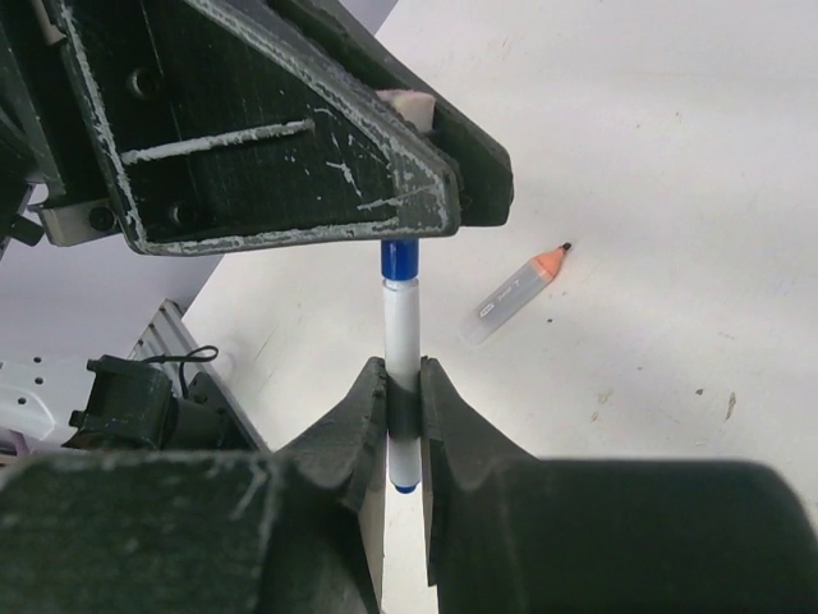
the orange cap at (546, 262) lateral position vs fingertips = right by 3.9 inches
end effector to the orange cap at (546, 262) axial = 6.9 inches
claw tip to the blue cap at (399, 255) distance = 1.8 inches
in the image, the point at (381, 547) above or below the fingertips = below
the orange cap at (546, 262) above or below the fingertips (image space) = above
